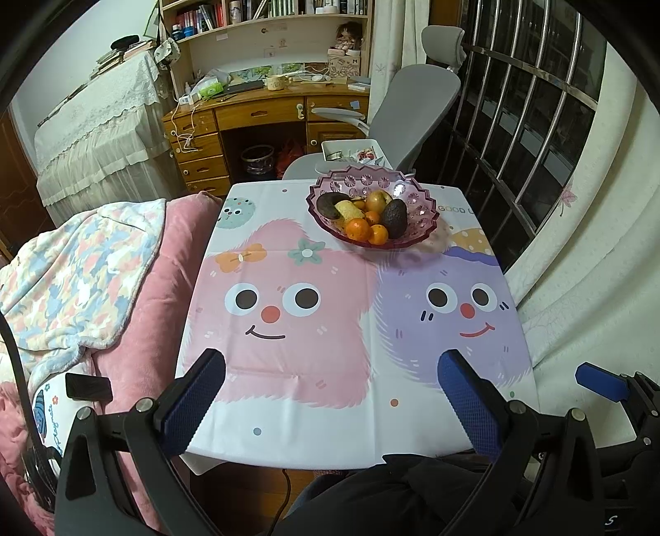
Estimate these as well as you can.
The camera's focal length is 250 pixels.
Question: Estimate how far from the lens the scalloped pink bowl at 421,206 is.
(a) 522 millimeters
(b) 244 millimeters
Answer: (a)

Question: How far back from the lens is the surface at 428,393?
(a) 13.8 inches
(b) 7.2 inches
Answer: (a)

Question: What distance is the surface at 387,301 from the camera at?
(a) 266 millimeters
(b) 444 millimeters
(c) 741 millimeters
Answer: (b)

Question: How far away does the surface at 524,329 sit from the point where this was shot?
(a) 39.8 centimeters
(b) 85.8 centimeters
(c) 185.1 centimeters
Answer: (a)

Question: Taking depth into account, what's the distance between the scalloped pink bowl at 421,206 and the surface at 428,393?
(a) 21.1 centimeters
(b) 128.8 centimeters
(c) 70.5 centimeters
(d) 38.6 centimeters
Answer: (d)

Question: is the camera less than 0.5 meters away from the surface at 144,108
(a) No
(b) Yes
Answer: (a)

